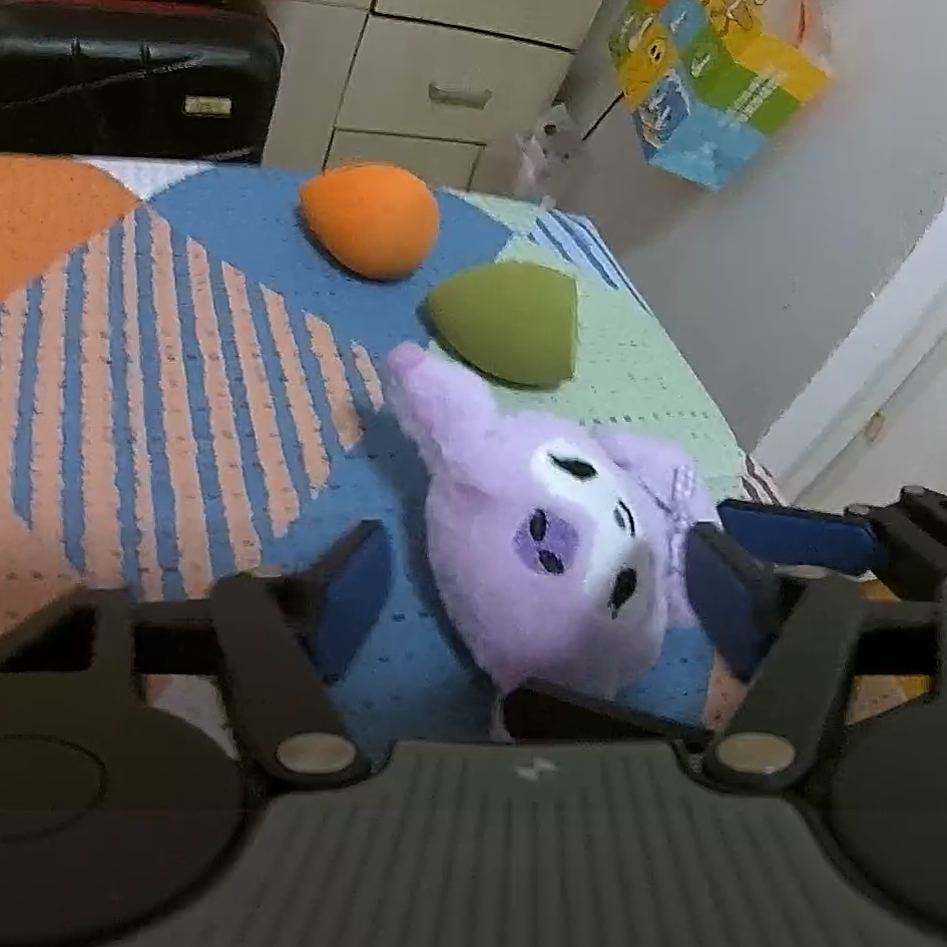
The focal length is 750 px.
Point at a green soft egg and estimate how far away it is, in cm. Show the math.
Pixel: (508, 323)
Endpoints: (428, 325), (578, 325)
Apparent size = 578 - 428 = 150 px
Physical size ≈ 5.1 cm
Depth = focal length × physical size / apparent size = 750 × 5.1 / 150 = 25.5 cm
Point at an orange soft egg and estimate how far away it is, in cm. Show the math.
Pixel: (370, 219)
Endpoints: (368, 162), (368, 280)
Apparent size = 280 - 162 = 118 px
Physical size ≈ 4.2 cm
Depth = focal length × physical size / apparent size = 750 × 4.2 / 118 = 26.7 cm
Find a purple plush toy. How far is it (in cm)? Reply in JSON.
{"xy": [551, 545], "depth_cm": 15.6}
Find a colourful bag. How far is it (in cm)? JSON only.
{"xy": [712, 75], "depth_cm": 70.2}
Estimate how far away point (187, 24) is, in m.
0.648
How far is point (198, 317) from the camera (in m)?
0.221
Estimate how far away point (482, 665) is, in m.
0.163
